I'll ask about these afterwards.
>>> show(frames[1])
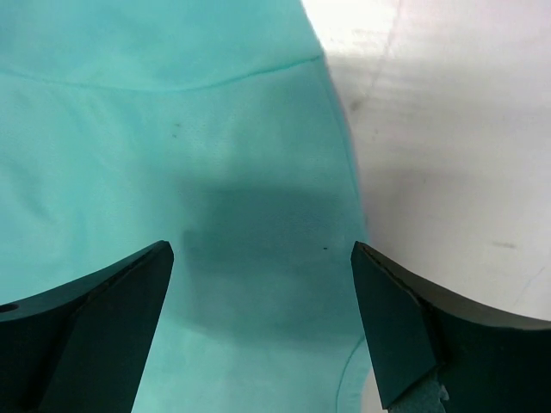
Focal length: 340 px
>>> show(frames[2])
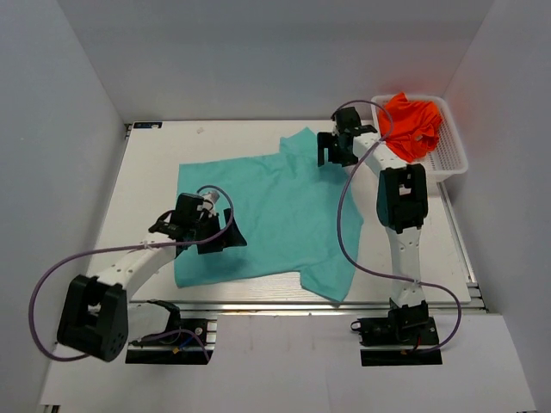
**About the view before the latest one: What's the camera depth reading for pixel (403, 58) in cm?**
roughly 13.8 centimeters

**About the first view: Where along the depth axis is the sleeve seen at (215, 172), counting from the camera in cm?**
roughly 16.5 centimeters

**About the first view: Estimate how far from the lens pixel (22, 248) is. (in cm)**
roughly 19.6 centimeters

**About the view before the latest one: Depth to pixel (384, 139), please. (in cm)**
roughly 15.0 centimeters

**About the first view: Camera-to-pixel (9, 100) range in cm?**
roughly 16.6 centimeters

